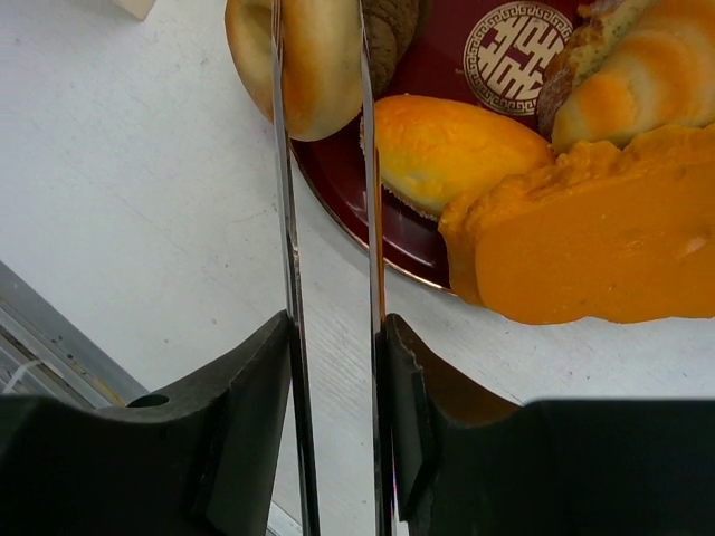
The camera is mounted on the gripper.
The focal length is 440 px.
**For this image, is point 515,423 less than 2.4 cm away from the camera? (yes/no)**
no

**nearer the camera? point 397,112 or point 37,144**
point 397,112

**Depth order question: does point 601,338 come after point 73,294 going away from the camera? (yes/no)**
no

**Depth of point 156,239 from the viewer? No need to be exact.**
about 30 cm

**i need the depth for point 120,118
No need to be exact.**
about 30 cm

